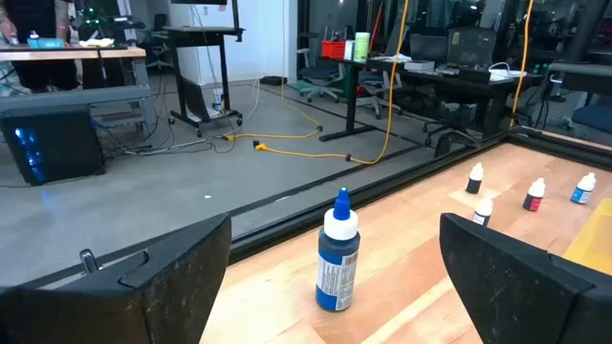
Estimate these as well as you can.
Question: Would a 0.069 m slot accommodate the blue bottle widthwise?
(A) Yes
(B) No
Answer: (A)

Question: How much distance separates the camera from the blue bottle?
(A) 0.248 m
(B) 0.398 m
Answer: (A)

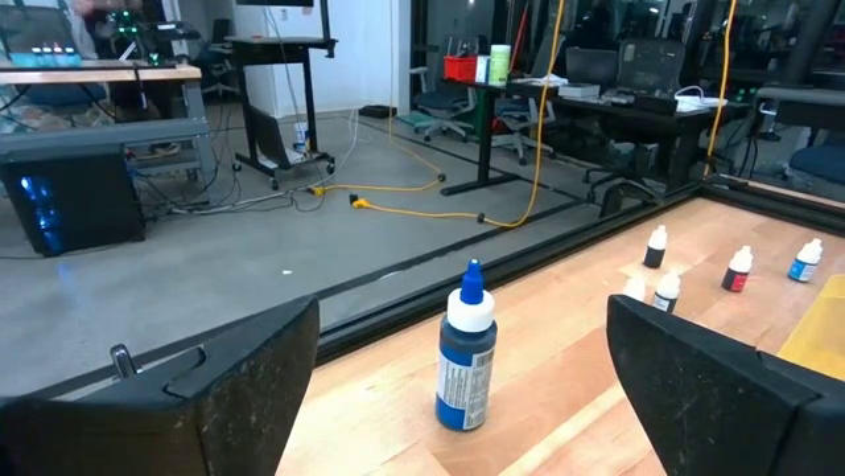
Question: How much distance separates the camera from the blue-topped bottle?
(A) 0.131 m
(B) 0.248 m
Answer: (B)

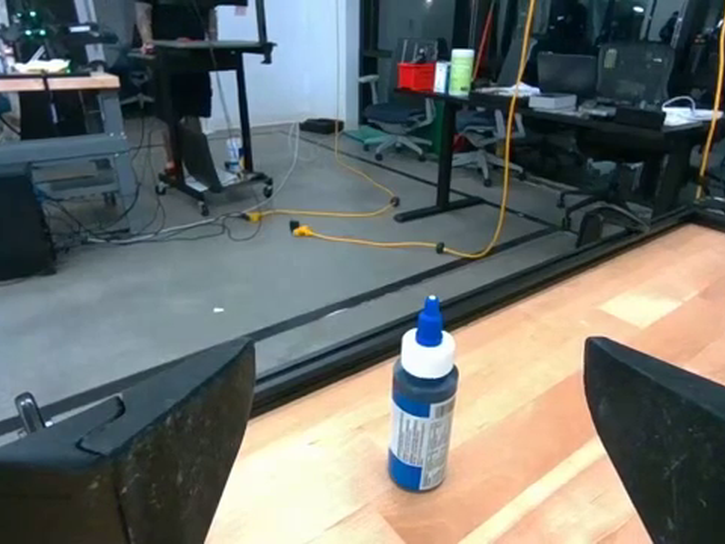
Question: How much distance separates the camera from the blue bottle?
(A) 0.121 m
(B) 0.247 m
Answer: (B)

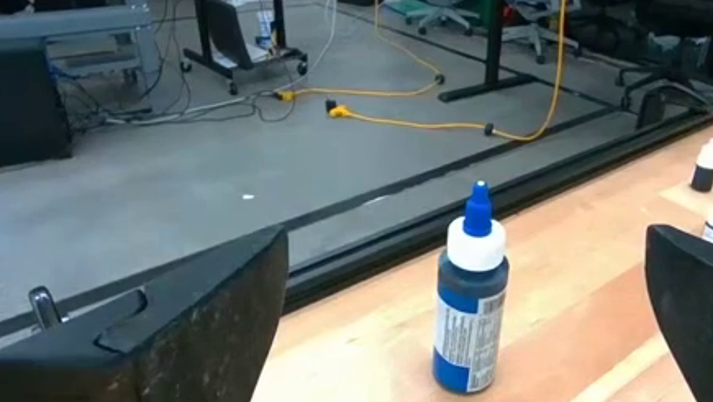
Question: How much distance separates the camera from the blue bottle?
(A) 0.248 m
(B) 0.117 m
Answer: (A)

